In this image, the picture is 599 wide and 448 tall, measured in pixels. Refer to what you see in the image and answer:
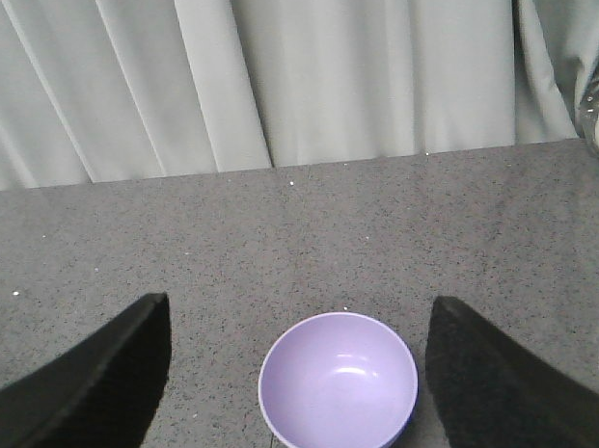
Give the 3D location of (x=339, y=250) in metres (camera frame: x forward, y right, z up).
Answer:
(0.616, 0.051, -0.034)

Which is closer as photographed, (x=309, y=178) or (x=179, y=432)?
(x=179, y=432)

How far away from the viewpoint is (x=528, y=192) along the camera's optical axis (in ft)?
2.105

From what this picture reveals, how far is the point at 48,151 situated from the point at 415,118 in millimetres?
616

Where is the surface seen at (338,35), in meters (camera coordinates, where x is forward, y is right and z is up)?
(0.657, 0.053, 0.261)

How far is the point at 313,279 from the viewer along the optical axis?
0.582 meters

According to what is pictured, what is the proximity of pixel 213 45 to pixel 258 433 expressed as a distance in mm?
501

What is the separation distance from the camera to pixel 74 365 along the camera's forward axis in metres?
0.084

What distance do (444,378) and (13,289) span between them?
699 mm

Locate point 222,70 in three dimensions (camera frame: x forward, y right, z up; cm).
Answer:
(69.1, -11.2, 22.2)

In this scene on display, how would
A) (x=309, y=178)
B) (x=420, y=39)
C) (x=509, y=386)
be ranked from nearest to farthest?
(x=509, y=386) < (x=420, y=39) < (x=309, y=178)

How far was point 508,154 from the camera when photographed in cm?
71.5

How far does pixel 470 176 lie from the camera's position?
68.9 centimetres

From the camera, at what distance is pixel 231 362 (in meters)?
0.508

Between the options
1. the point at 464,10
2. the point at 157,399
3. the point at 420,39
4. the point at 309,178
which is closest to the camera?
the point at 157,399

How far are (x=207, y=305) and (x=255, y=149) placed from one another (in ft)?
0.974

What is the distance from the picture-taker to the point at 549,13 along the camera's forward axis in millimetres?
632

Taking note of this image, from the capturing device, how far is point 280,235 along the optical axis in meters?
0.657

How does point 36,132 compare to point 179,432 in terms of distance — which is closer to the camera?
point 179,432

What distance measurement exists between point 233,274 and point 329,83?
316mm

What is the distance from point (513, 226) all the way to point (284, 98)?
37.7 cm

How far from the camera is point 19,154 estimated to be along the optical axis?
2.746 feet
